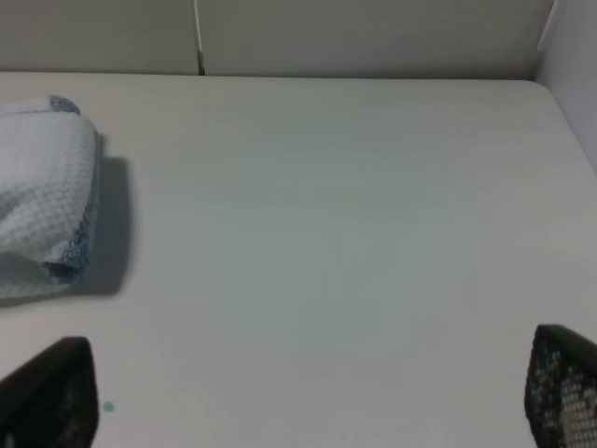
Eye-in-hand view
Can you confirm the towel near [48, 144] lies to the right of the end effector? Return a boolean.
False
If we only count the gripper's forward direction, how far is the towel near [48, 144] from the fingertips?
~36.1 centimetres.
